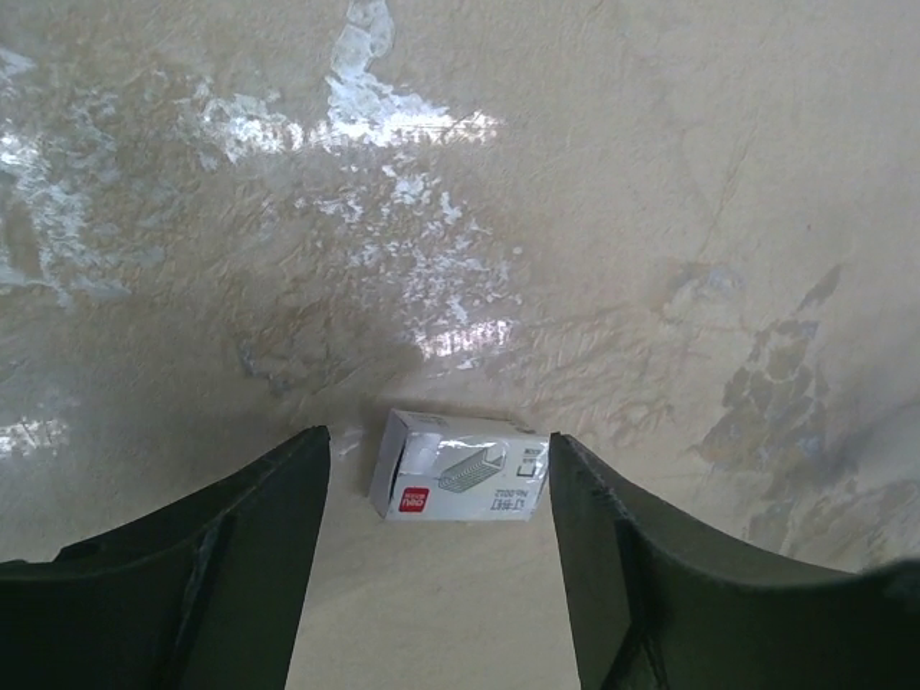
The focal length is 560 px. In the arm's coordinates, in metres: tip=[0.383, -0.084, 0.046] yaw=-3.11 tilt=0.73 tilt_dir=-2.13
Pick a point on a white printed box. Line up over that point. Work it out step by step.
White printed box: pixel (446, 467)
Spot straight below the gripper: (406, 413)
Gap right in the picture: about 0.009 m
Gap up in the picture: about -0.016 m
Picture right, in the arm's axes = (cos(yaw), sin(yaw)) = (cos(-3.11), sin(-3.11)) = (-1.000, -0.032)
Picture up, in the arm's axes = (-sin(yaw), cos(yaw)) = (0.032, -1.000)
Move = gap right * picture right + gap up * picture up = 0.009 * (-1.000, -0.032) + (-0.016) * (0.032, -1.000) = (-0.010, 0.016) m
Target = tip + move = (0.383, -0.084) + (-0.010, 0.016) = (0.373, -0.068) m
Length of the move = sqrt((-0.010)^2 + 0.016^2) = 0.019 m
Lined up already (within 0.02 m)? 0.019 < 0.02, so yes
